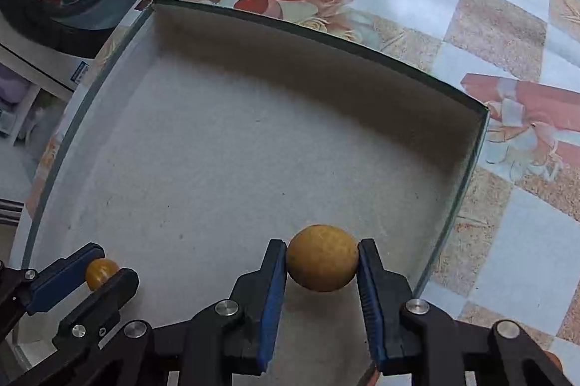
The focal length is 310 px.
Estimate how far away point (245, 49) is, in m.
0.167
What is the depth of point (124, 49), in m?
0.157
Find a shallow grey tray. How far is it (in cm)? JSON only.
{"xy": [223, 132], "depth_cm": 16.2}
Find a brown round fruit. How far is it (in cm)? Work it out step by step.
Pixel: (323, 254)
Opposite edges: (286, 258), (358, 258)
Size in the image = 358 - 286 = 72 px
Physical size ~ 2.7 cm
Distance from the camera = focal length * physical size / size in the image = 310 * 2.7 / 72 = 11.6 cm
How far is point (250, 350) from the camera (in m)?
0.067
